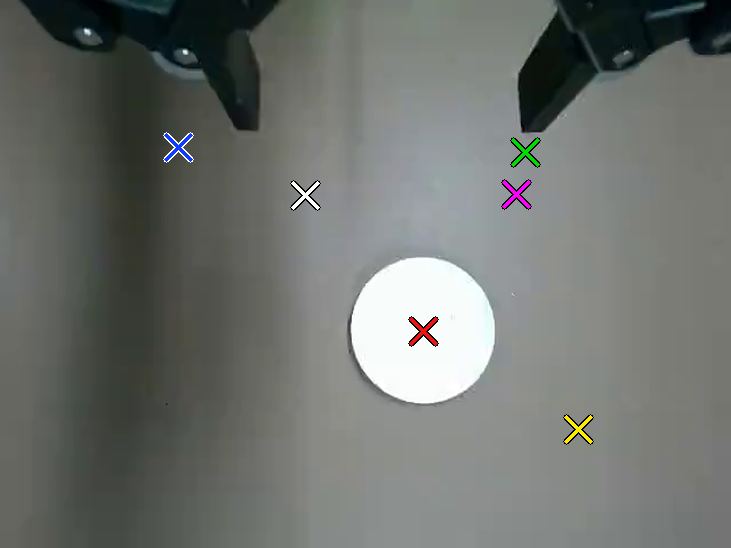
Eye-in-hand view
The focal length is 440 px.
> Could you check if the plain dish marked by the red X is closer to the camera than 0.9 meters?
yes
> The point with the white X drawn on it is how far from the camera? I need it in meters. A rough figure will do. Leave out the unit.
0.60
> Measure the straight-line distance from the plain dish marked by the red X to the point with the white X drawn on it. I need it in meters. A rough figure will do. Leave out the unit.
0.24
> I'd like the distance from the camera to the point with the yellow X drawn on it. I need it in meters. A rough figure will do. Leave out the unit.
0.57
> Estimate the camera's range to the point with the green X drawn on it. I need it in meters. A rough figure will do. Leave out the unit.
0.62
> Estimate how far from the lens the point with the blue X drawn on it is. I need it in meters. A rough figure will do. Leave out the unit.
0.60
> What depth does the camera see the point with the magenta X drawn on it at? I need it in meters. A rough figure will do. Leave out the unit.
0.61
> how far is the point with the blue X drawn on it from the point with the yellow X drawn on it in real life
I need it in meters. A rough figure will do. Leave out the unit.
0.65
